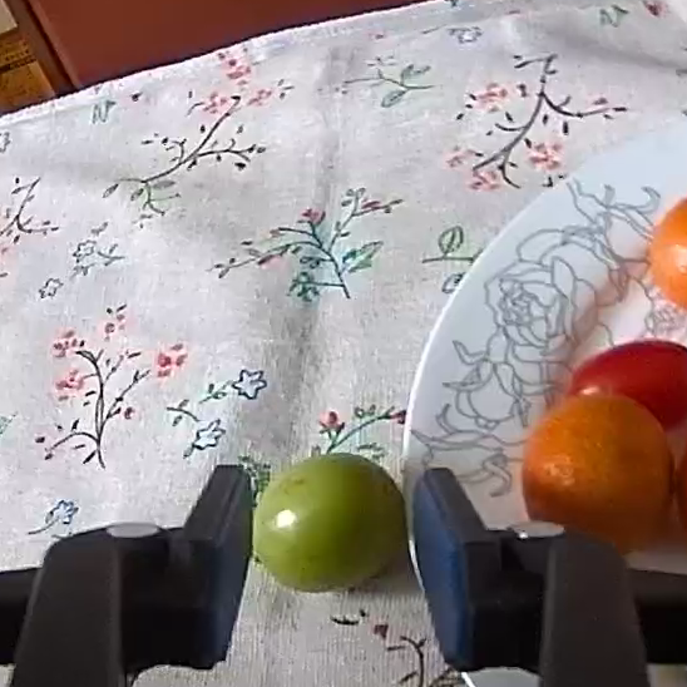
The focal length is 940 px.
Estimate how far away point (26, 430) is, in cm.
26.6
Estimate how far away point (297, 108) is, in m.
0.323
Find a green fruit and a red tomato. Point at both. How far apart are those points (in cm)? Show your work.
Green fruit: at (326, 515), depth ≈ 18.3 cm
Red tomato: at (661, 375), depth ≈ 18.5 cm
Offset in the image plane ≈ 7.5 cm
Depth offset = 18.5 - 18.3 = 0.2 cm
Distance = √(offset in the image plane² + depth offset²) = √(7.5² + 0.2²) = 7.5 cm
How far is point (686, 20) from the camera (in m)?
0.301
